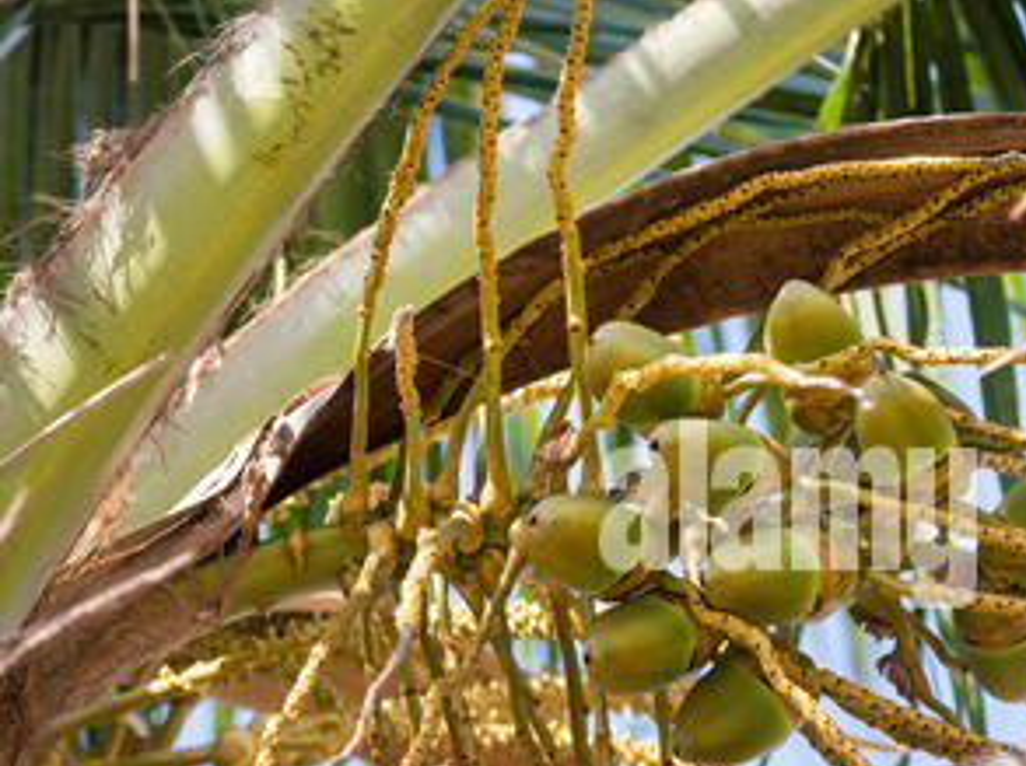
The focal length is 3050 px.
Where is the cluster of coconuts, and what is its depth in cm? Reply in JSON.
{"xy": [772, 554], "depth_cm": 211.2}
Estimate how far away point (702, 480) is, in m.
2.156
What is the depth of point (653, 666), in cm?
215.0
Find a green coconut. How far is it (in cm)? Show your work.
Position in the image: (730, 715)
Edges: (674, 732), (782, 704)
Apparent size = √((782 − 674)² + (732 − 704)²) = 112 px
Actual size ≈ 8.0 cm
Distance = focal length × actual size / apparent size = 3050 × 8.0 / 112 = 217.9 cm
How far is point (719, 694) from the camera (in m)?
2.174
